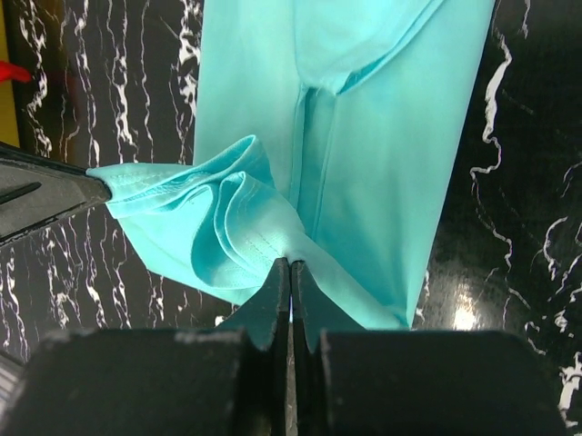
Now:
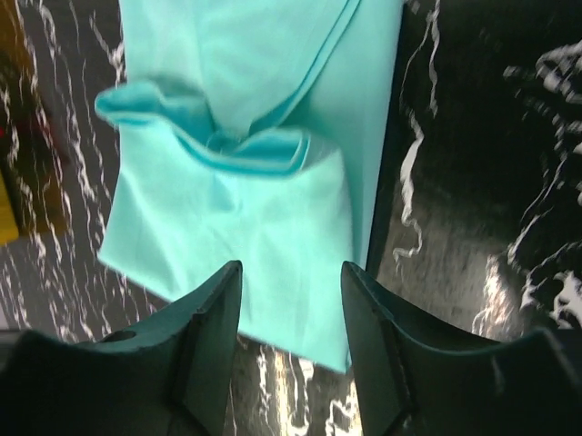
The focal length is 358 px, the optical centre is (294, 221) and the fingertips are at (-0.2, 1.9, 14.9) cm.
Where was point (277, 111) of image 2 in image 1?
[372, 65]
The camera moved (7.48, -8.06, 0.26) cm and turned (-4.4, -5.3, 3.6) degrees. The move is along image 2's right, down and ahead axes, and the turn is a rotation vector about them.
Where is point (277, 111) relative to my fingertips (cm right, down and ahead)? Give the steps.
In image 1: (372, 65)
Lens distortion: small
Corrected for the turn = (372, 65) rotated by (4.4, 5.3, -3.6) degrees = (400, 21)
Parallax in x = 400 - 277 = 123 px
Pixels from centre = 400 - 294 = 106 px
Depth = (focal length * move right - pixels from centre * move ahead) / parallax = (358 * 7.48 - 106 * 0.26) / 123 = (2677.84 - 27.56) / 123 = 2650.28 / 123 = 21.5 cm
Right of the camera = (x - centre x) * depth / focal length = (277 - 294) * 21.5 / 358 = -1.0 cm
Down from the camera = (y - centre y) * depth / focal length = (111 - 221) * 21.5 / 358 = -6.6 cm
From the fingertips = (right, down, depth) - fingertips = (-1.0, -6.6, 21.5) - (-0.2, 1.9, 14.9) = (-0.8, -8.5, 6.6) cm
Between the fingers? no
